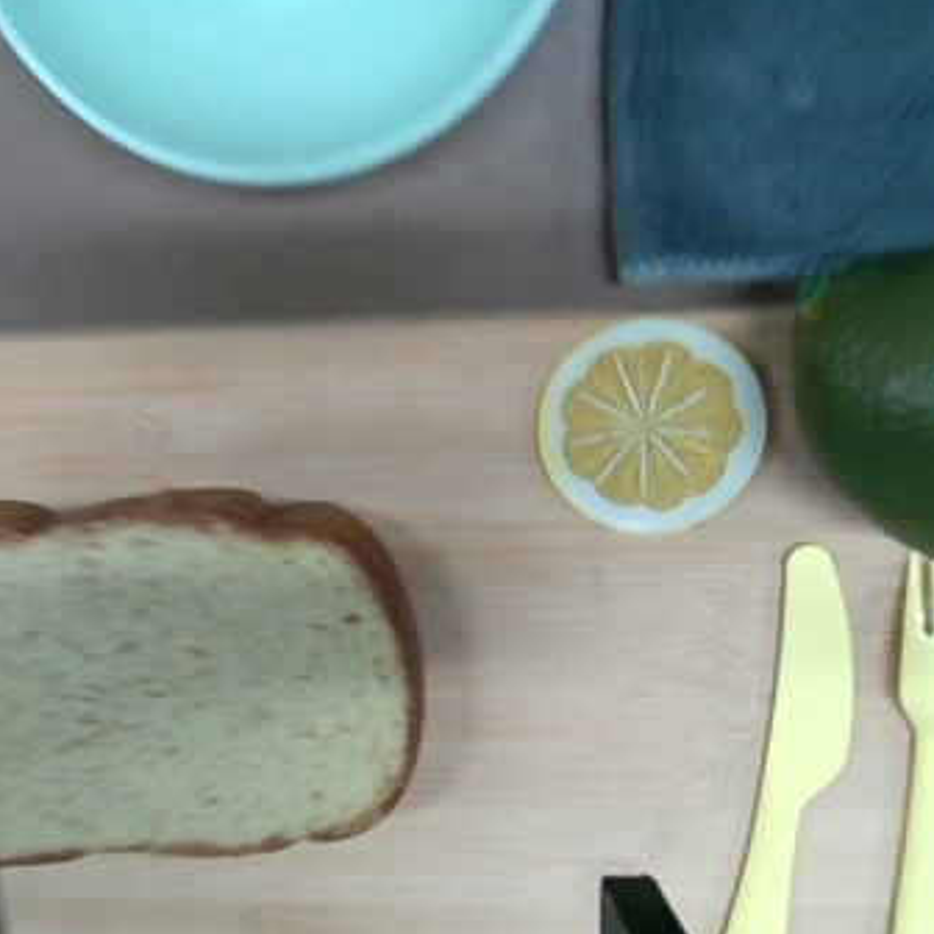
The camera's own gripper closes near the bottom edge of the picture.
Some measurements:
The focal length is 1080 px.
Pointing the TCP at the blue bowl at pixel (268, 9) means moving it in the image up.
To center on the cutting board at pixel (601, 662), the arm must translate right.
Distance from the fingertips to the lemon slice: 17 cm.
